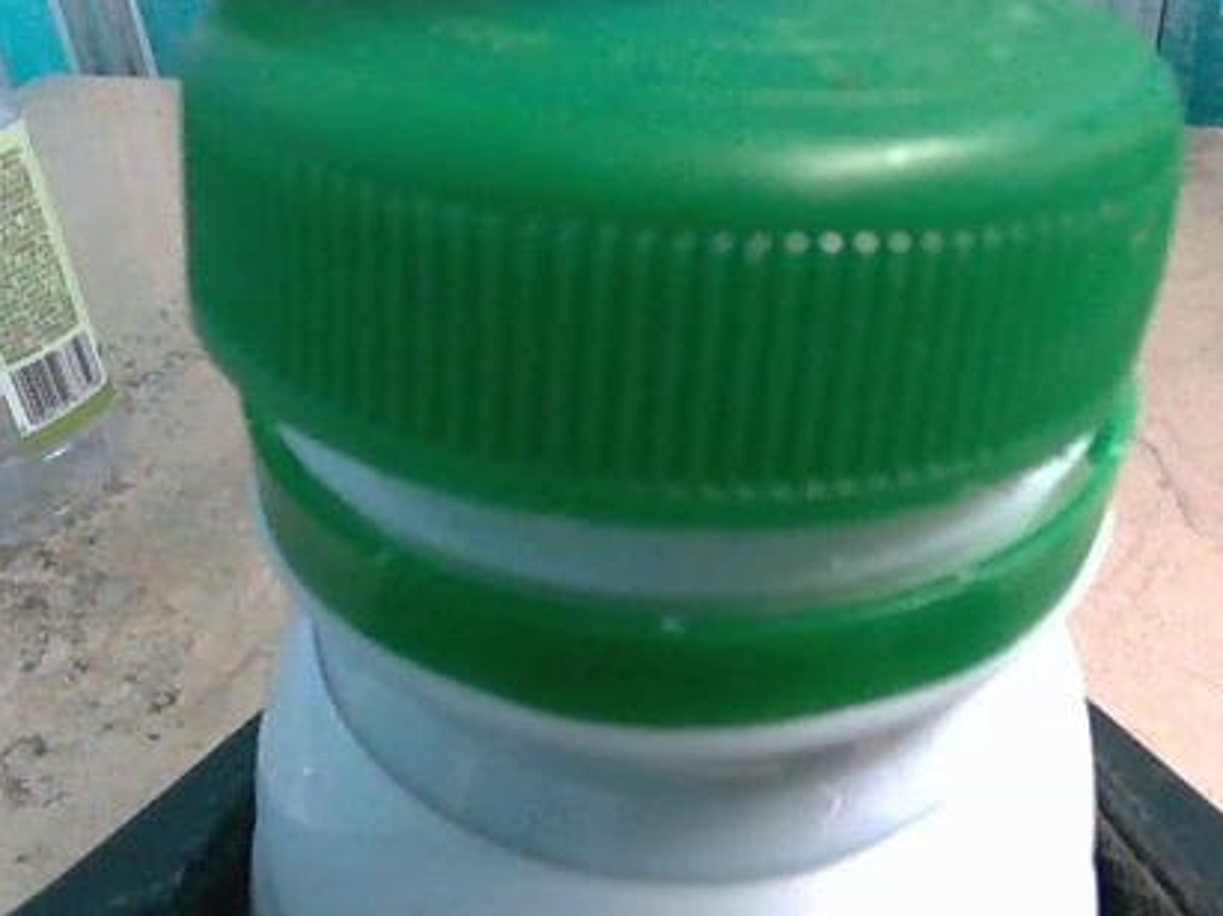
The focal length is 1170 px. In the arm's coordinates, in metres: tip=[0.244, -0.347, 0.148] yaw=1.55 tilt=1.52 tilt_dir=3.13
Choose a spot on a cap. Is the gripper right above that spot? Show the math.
Cap: at (676, 206)
Where the gripper would land: (673, 728)
Error right in the picture ~ 0.004 m
Error up in the picture ~ -0.027 m, ignoring height (the point only appears above the landing spot because of the viewpoint)
Picture right, in the arm's axes = (cos(yaw), sin(yaw)) = (cos(1.55), sin(1.55)) = (0.021, 1.000)
Picture up, in the arm's axes = (-sin(yaw), cos(yaw)) = (-1.000, 0.021)
Move = error right * picture right + error up * picture up = 0.004 * (0.021, 1.000) + (-0.027) * (-1.000, 0.021) = (0.027, 0.003) m
Goal = tip + move = (0.244, -0.347) + (0.027, 0.003) = (0.271, -0.344) m
Length of the move = sqrt(0.027**2 + 0.003**2) = 0.027 m
Lined up (within 0.02 m)? 0.027 >= 0.02, so no
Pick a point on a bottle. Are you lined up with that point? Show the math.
Bottle: at (662, 860)
Where the gripper would land: (673, 728)
Error right in the picture ~ 0.001 m
Error up in the picture ~ -0.029 m
Picture right, in the arm's axes = (cos(yaw), sin(yaw)) = (cos(1.55), sin(1.55)) = (0.021, 1.000)
Picture up, in the arm's axes = (-sin(yaw), cos(yaw)) = (-1.000, 0.021)
Move = error right * picture right + error up * picture up = 0.001 * (0.021, 1.000) + (-0.029) * (-1.000, 0.021) = (0.029, 0.000) m
Goal = tip + move = (0.244, -0.347) + (0.029, 0.000) = (0.273, -0.347) m
Length of the move = sqrt(0.029**2 + 0.000**2) = 0.029 m
Lined up (within 0.02 m)? 0.029 >= 0.02, so no
